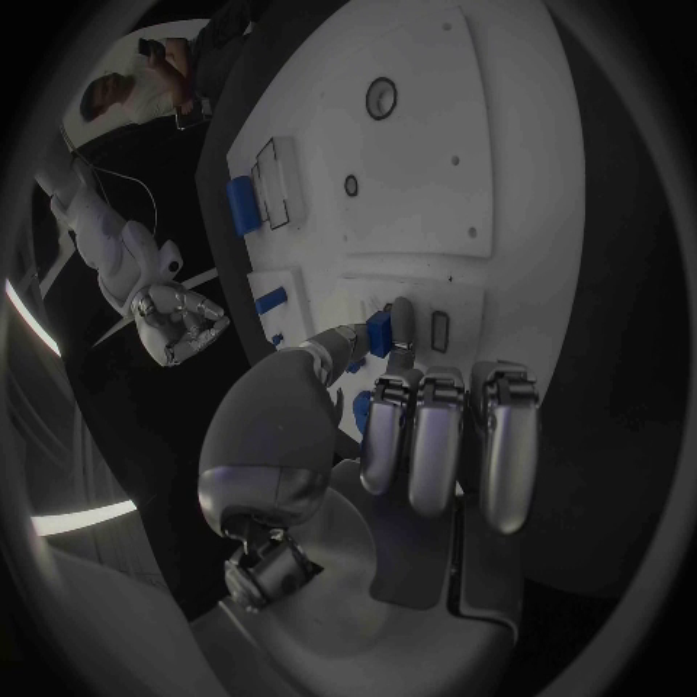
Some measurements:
For the spot at pixel (182, 371) versus the board near (420, 163), the deeper object is the spot at pixel (182, 371).
The camera sees the spot at pixel (224, 205) at a depth of 0.32 meters.
Between the spot at pixel (458, 279) and the spot at pixel (208, 279), the one closer to the camera is the spot at pixel (458, 279).
From the lens, the spot at pixel (253, 212) is about 0.21 meters away.
